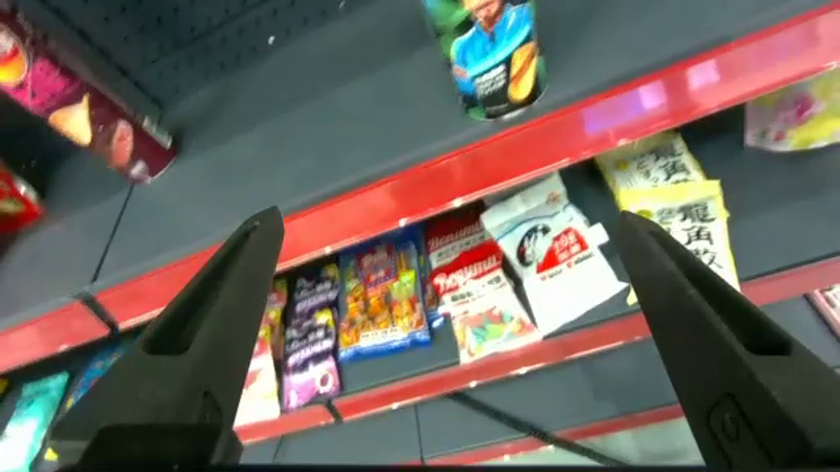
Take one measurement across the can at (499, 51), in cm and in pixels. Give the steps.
Actual size ~ 5.5 cm
Endpoints: (447, 61), (537, 45)
Apparent size = sqrt((537 - 447)**2 + (61 - 45)**2) = 91 px
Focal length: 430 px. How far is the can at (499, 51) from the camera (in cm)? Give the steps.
Distance from the camera = focal length * actual size / apparent size = 430 * 5.5 / 91 = 26.0 cm
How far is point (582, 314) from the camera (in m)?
0.611
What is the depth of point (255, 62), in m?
0.526
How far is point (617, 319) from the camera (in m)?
0.597
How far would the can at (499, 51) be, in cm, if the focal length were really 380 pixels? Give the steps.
Distance from the camera = focal length * actual size / apparent size = 380 * 5.5 / 91 = 23.0 cm
